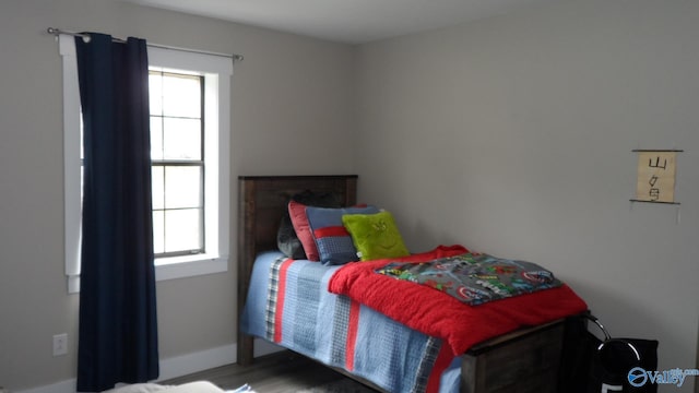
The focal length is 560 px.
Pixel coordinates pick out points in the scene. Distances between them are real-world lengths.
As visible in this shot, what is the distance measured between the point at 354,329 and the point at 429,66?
198 cm

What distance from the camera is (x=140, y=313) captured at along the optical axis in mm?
3316

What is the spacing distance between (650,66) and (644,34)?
0.17 meters

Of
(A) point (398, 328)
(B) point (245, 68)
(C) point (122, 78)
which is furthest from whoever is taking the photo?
(B) point (245, 68)

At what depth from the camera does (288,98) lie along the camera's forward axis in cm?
416

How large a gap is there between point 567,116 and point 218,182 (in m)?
2.24

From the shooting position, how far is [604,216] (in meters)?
3.06

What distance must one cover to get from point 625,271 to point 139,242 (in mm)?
2721

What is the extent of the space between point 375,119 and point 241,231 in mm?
1384

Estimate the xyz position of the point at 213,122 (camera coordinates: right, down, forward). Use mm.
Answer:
(-917, -497, 3791)

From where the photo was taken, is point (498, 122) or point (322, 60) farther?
point (322, 60)

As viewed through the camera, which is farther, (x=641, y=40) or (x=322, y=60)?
(x=322, y=60)

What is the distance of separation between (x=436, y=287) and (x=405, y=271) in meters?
0.30

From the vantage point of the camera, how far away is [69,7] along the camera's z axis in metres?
3.12

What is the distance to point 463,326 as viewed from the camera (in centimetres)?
245

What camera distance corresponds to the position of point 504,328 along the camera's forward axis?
2.58 metres

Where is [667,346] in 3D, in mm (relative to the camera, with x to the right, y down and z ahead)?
(1597, 754, 2820)

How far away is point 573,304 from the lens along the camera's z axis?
116 inches

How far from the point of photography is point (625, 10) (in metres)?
2.94

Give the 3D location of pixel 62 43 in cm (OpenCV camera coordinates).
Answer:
(-158, -84, 309)

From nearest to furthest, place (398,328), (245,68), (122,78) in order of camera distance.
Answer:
(398,328) < (122,78) < (245,68)

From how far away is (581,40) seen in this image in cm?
313

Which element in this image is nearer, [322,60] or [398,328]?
[398,328]
